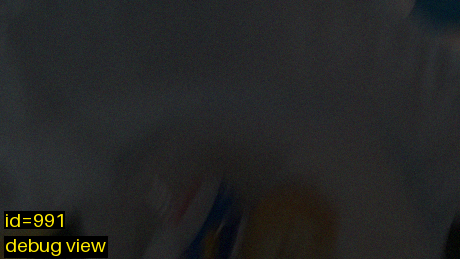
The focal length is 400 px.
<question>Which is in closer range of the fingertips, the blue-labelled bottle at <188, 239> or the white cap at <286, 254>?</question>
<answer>white cap</answer>
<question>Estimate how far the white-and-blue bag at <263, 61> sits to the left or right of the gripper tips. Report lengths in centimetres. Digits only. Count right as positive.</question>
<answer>0.3</answer>
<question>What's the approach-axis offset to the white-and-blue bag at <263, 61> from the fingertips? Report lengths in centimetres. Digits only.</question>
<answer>15.4</answer>
